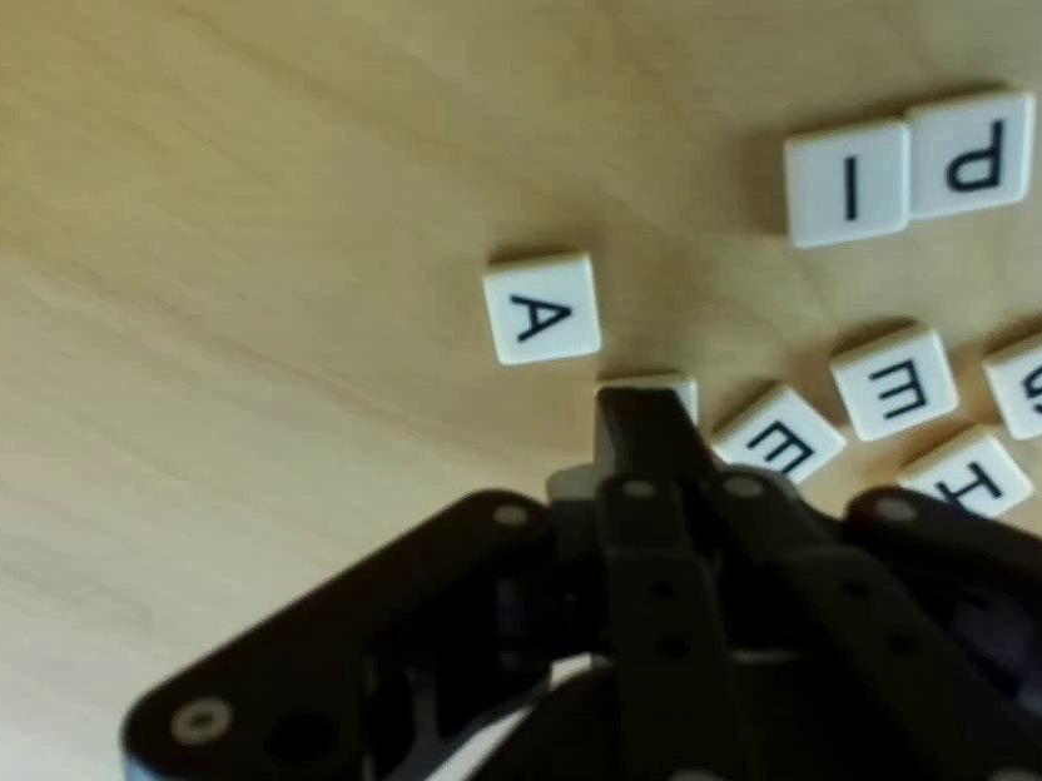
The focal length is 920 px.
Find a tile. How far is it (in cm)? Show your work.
Position in the image: (976, 128)
Edges: (912, 156), (1031, 152)
Apparent span = sqrt((1031 - 912)**2 + (156 - 152)**2) = 119 px
Actual span ~ 1.9 cm
Distance = focal length * actual span / apparent span = 920 * 1.9 / 119 = 14.7 cm
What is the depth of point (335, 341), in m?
0.171
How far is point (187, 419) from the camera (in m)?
0.181
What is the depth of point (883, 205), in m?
0.151
